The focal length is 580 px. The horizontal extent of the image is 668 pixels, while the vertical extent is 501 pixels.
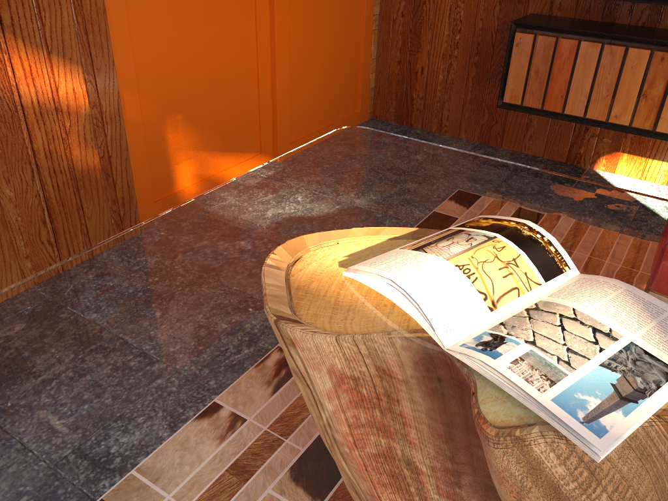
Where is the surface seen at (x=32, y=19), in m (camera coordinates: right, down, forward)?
(-0.85, -0.65, 1.63)

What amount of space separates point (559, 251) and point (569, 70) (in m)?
1.91

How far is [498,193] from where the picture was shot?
3.73 feet

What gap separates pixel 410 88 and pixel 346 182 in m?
2.32

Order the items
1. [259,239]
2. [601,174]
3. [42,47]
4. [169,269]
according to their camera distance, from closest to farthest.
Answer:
[169,269] < [259,239] < [42,47] < [601,174]

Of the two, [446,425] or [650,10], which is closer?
[446,425]

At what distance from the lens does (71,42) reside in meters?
1.75

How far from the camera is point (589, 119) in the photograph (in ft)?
8.42

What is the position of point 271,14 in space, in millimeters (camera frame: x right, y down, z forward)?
(-271, -1024, 2513)

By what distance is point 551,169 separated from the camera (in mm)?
2904

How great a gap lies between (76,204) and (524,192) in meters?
1.47

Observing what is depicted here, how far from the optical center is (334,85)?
10.1 ft

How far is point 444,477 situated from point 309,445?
0.45ft

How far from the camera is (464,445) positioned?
600mm

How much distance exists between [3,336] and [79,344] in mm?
99

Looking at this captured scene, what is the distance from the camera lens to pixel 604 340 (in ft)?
2.36

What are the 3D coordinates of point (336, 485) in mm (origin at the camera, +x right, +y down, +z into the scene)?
(3, 225, 556)

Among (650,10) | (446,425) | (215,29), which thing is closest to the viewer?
(446,425)

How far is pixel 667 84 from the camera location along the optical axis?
7.64 feet

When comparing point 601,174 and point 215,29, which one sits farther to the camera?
point 601,174

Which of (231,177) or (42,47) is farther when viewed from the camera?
(231,177)

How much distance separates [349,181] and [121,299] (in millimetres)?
533

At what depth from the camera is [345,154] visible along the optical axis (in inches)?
50.7
